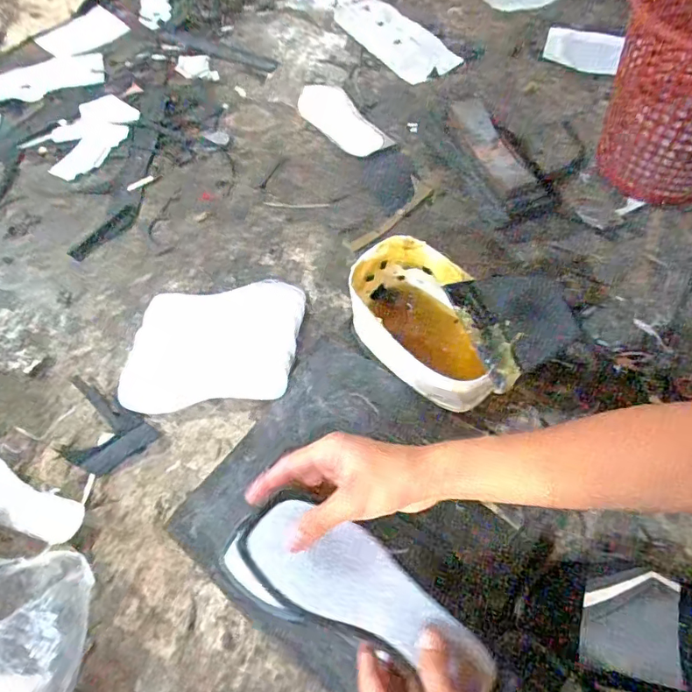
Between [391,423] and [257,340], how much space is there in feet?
0.688

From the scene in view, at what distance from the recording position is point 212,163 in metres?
0.842

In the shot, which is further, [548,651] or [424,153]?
[424,153]

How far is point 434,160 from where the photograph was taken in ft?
2.538

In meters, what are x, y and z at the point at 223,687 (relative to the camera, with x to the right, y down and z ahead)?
(-0.123, 0.342, 0.489)

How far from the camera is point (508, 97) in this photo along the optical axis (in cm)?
86.9

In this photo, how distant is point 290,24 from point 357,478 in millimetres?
1031

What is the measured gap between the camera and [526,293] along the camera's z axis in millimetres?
655

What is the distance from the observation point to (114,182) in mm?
822

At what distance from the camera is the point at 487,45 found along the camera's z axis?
3.105ft

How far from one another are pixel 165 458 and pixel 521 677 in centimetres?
44.9

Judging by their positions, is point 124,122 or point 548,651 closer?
point 548,651

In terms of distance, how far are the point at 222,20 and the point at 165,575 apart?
107.2cm

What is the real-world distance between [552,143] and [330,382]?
0.533 meters

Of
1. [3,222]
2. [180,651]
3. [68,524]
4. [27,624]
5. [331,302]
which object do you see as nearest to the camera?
[27,624]

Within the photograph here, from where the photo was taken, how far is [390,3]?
1021 millimetres

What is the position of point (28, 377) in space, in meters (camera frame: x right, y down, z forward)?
(-0.425, 0.043, 0.647)

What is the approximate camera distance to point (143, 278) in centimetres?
72.1

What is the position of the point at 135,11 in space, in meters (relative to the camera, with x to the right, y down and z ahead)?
(-0.466, -0.739, 1.064)

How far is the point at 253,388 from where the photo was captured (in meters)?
0.623

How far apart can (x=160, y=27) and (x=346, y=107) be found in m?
0.500

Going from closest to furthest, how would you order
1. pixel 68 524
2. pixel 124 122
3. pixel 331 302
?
pixel 68 524
pixel 331 302
pixel 124 122
